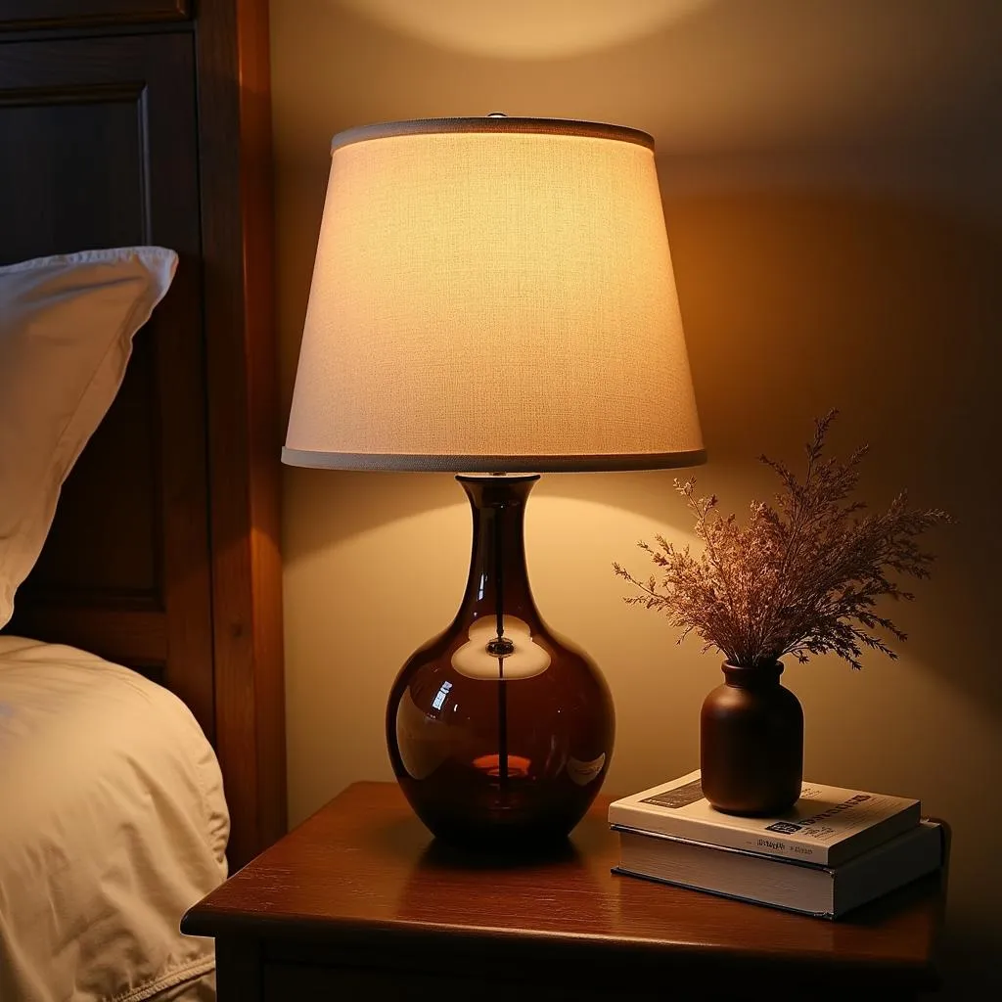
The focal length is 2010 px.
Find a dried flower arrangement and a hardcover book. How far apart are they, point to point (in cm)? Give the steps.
Dried flower arrangement: pixel (790, 568), depth ≈ 167.5 cm
Hardcover book: pixel (784, 872), depth ≈ 160.2 cm
Difference across the image ≈ 24.1 cm
Depth difference = 167.5 - 160.2 = 7.3 cm
Total distance = sqrt(difference across the image^2 + depth difference^2) = sqrt(24.1^2 + 7.3^2) = 25.2 cm
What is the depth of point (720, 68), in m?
1.913
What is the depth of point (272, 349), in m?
2.031
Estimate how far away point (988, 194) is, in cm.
186.2
